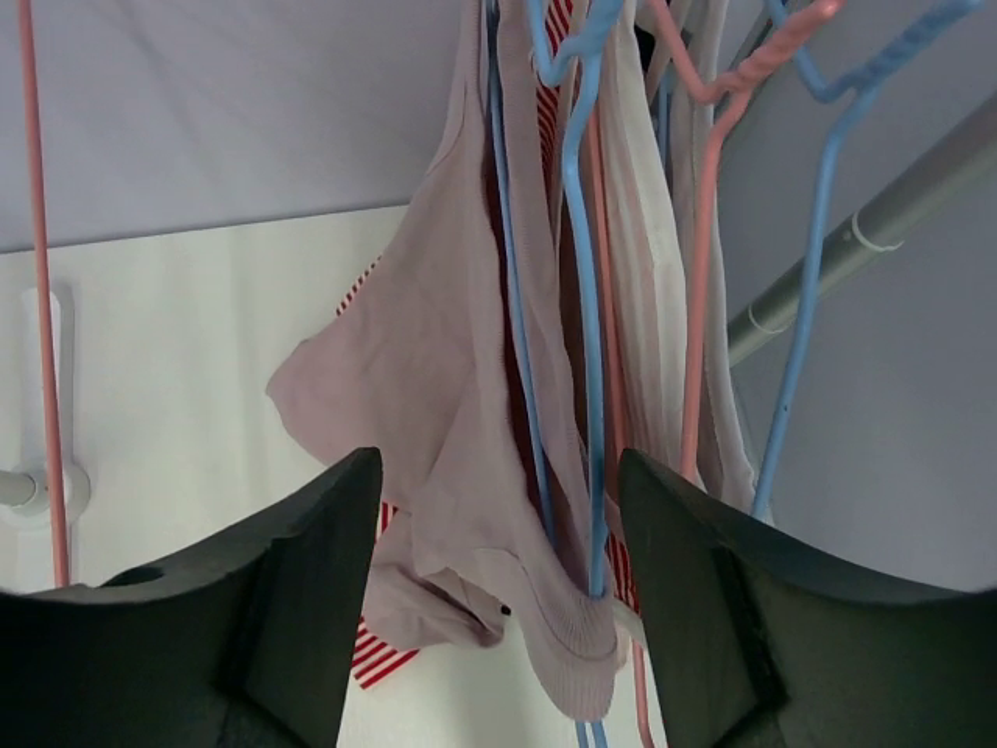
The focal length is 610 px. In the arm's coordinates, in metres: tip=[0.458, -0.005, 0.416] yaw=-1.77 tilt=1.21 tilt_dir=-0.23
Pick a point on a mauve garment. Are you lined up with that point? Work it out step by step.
Mauve garment: at (402, 374)
Where the gripper would land if it went straight down: (466, 555)
Gap right in the image ≈ -0.058 m
Gap up in the image ≈ 0.149 m
Image right, in the arm's axes = (cos(yaw), sin(yaw)) = (cos(-1.77), sin(-1.77)) = (-0.198, -0.980)
Image up, in the arm's axes = (-sin(yaw), cos(yaw)) = (0.980, -0.198)
Move = gap right * image right + gap up * image up = -0.058 * (-0.198, -0.980) + 0.149 * (0.980, -0.198) = (0.158, 0.027) m
Goal = tip + move = (0.458, -0.005) + (0.158, 0.027) = (0.616, 0.022) m
Distance to move = sqrt(0.158^2 + 0.027^2) = 0.160 m
Lined up (within 0.02 m)? 0.160 >= 0.02, so no
